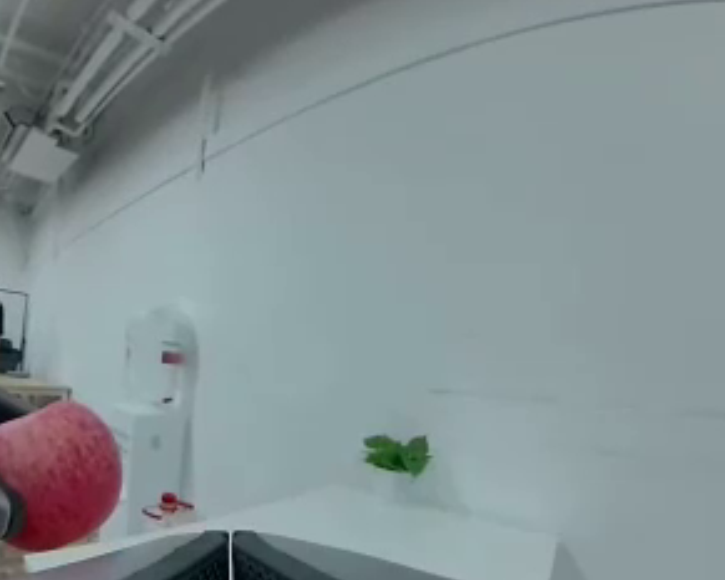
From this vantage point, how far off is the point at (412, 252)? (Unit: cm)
118.9

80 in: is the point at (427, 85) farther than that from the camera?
no

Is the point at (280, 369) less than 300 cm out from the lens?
yes

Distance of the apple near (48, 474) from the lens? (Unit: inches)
4.0

